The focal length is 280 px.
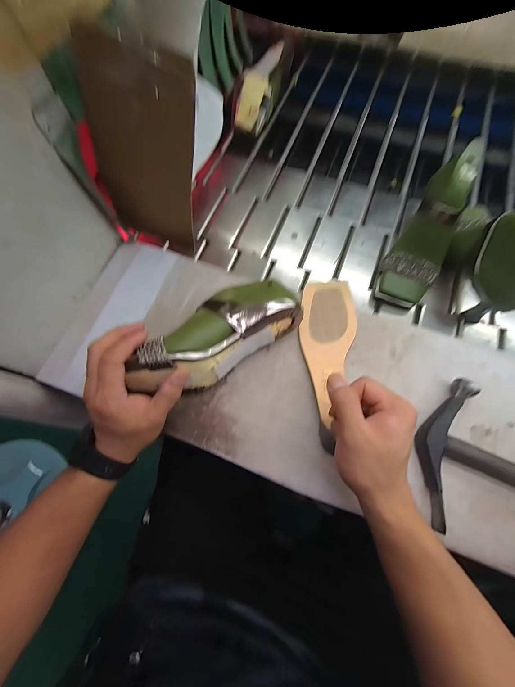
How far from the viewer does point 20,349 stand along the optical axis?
347 mm

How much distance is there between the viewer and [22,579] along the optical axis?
0.268m

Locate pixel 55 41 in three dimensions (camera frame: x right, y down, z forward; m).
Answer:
(-0.193, -0.289, 0.270)

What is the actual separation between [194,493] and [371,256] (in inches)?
19.87

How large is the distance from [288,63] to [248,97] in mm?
144

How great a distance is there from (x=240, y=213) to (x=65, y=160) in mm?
292

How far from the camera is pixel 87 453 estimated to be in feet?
1.015

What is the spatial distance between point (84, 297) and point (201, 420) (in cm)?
24.9

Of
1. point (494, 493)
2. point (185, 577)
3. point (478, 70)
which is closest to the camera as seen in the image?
point (494, 493)

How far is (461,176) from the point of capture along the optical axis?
38.5 cm

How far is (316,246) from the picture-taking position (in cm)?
51.0

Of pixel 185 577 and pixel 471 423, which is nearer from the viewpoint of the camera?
pixel 471 423

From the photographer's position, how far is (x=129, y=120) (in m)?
0.322

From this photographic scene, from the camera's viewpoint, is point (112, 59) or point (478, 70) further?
point (478, 70)

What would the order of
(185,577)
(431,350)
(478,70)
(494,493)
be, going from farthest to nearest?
(478,70) → (185,577) → (431,350) → (494,493)

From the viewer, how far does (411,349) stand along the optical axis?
1.254 feet

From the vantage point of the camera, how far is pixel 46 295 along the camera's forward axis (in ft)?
1.198

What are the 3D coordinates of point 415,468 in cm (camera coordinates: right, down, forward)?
(18.7, 14.8, 33.3)

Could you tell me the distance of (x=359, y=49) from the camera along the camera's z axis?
706 mm

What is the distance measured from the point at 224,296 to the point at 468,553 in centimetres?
40.5

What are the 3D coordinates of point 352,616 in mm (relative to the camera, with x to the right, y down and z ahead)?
(135, 387, 401)

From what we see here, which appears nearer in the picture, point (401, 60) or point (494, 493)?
point (494, 493)

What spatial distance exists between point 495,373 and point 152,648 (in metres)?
0.531
